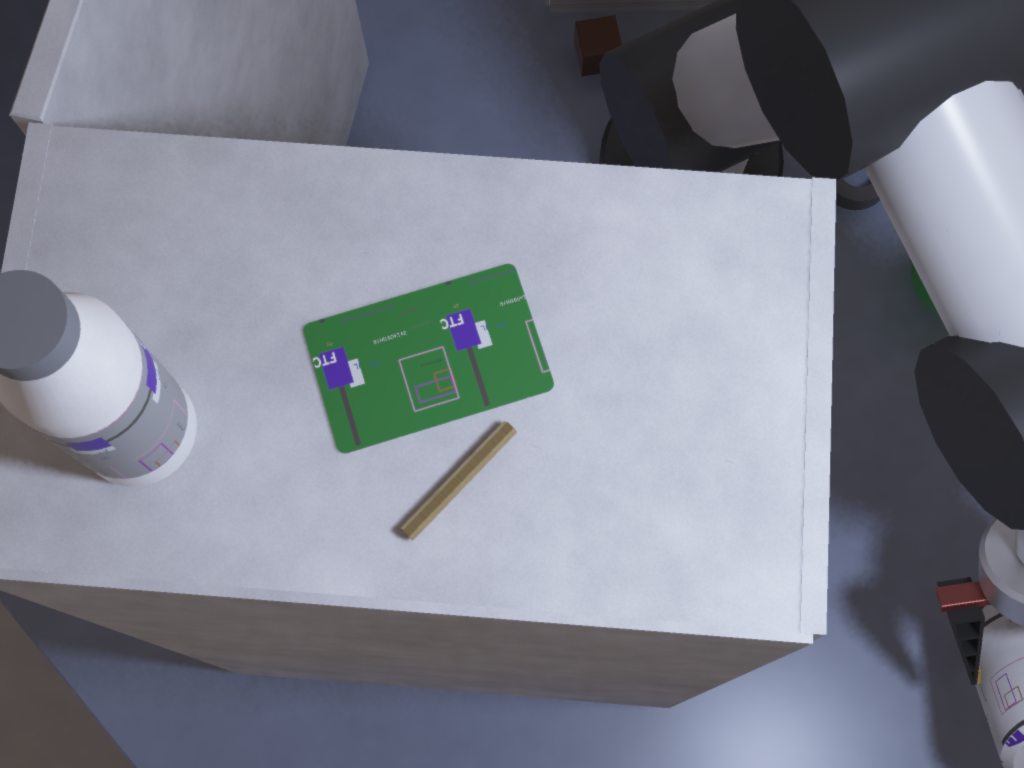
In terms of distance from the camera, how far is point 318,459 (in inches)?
21.23

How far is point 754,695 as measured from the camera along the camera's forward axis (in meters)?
1.035

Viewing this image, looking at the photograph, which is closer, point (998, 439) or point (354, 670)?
point (998, 439)

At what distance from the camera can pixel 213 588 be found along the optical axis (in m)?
0.527

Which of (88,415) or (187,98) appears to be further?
(187,98)

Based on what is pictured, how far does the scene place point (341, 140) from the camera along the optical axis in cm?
112.7

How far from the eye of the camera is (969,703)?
1.032 meters

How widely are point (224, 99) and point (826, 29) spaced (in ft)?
1.123

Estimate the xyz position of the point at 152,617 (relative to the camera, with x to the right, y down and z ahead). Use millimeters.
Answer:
(-160, 104, 637)

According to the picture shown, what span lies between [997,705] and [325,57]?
0.628 metres

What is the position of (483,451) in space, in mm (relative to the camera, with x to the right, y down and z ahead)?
(-11, 25, 534)

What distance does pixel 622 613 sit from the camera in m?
0.523

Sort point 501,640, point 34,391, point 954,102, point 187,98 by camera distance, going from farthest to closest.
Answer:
point 187,98, point 954,102, point 501,640, point 34,391

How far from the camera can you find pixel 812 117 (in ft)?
2.308

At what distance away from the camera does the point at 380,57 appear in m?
1.171

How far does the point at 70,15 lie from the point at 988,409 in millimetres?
469

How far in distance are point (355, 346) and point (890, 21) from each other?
300mm

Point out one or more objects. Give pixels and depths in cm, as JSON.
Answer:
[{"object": "bottle", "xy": [89, 383], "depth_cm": 43.7}, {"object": "card", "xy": [427, 358], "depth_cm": 54.8}]
